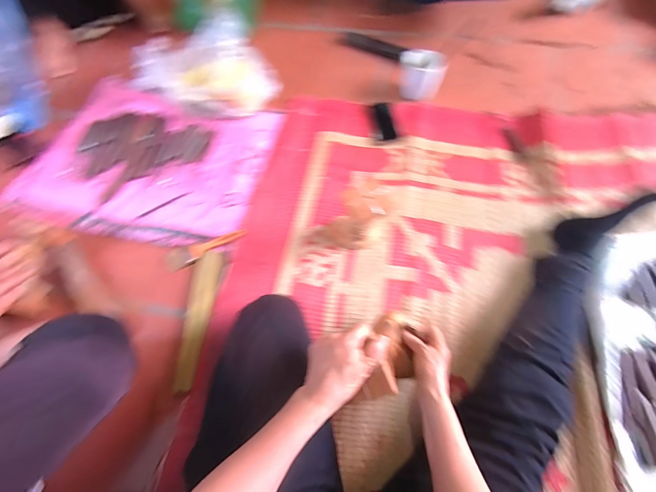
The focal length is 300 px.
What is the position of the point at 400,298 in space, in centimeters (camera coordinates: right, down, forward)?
(15.1, 11.1, 63.3)

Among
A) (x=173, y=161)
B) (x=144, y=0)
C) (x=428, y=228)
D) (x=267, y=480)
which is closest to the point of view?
(x=267, y=480)

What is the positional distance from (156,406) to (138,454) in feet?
0.253

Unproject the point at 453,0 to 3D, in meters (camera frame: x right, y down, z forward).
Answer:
(0.417, -0.815, 1.002)

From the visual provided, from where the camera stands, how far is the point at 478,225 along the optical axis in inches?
27.37

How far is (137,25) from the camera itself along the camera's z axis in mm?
1066

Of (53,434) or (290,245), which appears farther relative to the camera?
(290,245)

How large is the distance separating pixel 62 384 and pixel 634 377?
898 mm

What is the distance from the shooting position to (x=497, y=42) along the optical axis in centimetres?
93.4

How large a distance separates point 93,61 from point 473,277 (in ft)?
4.496

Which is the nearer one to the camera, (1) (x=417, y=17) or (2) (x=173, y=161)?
(2) (x=173, y=161)

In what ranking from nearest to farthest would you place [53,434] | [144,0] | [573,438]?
[53,434] < [573,438] < [144,0]

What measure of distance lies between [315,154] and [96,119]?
25.44 inches

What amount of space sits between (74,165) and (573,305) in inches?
46.97

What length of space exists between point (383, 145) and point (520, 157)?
0.339 meters

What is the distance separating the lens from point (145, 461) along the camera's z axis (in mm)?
523

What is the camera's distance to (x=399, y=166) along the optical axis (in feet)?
2.530

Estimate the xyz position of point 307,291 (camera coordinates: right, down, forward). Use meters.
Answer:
(-0.044, 0.096, 0.644)

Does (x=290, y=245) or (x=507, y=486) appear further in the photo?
(x=290, y=245)

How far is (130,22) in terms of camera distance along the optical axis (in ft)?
3.442

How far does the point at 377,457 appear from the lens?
51.3 cm

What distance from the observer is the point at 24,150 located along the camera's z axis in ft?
2.712

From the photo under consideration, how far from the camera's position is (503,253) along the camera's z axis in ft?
2.151
